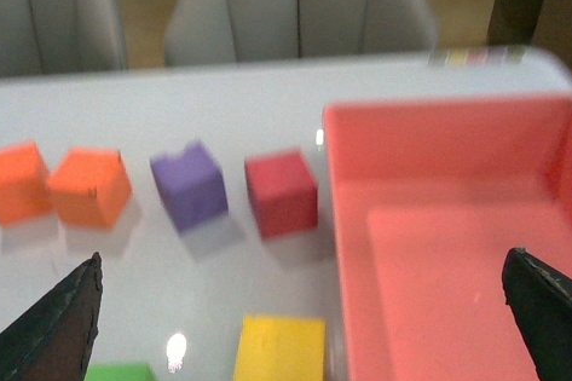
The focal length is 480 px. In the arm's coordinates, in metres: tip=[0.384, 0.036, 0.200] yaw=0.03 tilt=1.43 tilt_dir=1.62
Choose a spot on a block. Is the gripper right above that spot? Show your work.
Block: at (281, 356)
Where the gripper would land: below the image
Offset right in the image ~ -0.009 m
Offset up in the image ~ 0.107 m
Image right, in the arm's axes = (cos(yaw), sin(yaw)) = (cos(0.03), sin(0.03)) = (1.000, 0.030)
Image up, in the arm's axes = (-sin(yaw), cos(yaw)) = (-0.030, 1.000)
Move = offset right * image right + offset up * image up = -0.009 * (1.000, 0.030) + 0.107 * (-0.030, 1.000) = (-0.012, 0.107) m
New position = tip + move = (0.384, 0.036) + (-0.012, 0.107) = (0.372, 0.143) m
Distance to move = sqrt((-0.012)**2 + 0.107**2) = 0.108 m
Lined up (within 0.02 m)? 0.108 >= 0.02, so no
